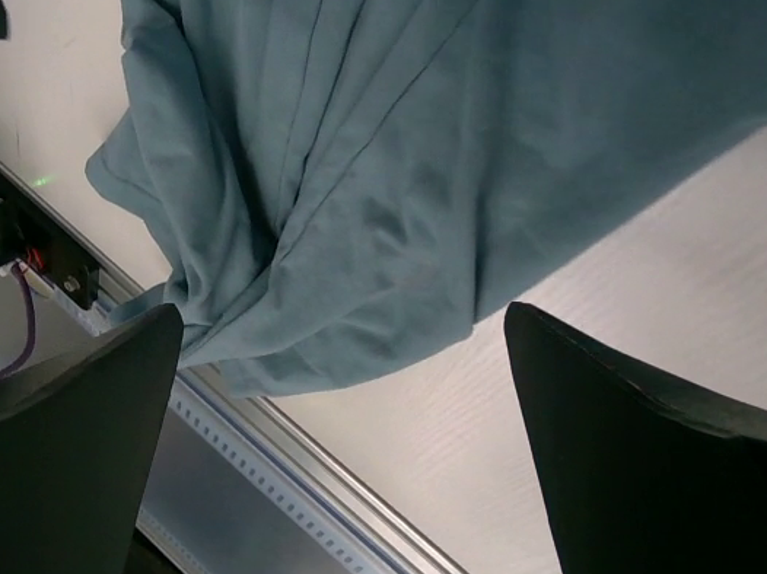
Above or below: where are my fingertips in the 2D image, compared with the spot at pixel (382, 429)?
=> above
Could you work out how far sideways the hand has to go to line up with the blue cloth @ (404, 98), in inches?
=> right by 0.9
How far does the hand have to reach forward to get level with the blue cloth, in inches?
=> 3.3
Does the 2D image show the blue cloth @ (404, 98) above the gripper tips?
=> yes
